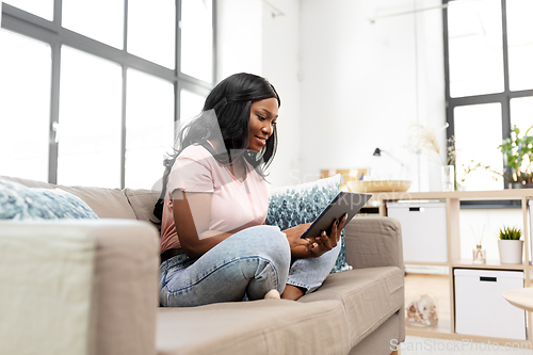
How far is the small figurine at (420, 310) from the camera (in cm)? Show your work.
Edge pixels: (423, 294), (423, 326)
Real size ≈ 18.2 cm
Size in the image = 326 - 294 = 32 px
Focal length ≈ 440 px
Distance from the camera = focal length · real size / size in the image = 440 · 18.2 / 32 = 250.2 cm
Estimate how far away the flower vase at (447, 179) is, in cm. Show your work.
Edge pixels: (447, 165), (448, 191)
Real size ≈ 17.0 cm
Size in the image = √((448 - 447)² + (191 - 165)²) = 26 px
Distance from the camera = focal length · real size / size in the image = 440 · 17.0 / 26 = 287.7 cm
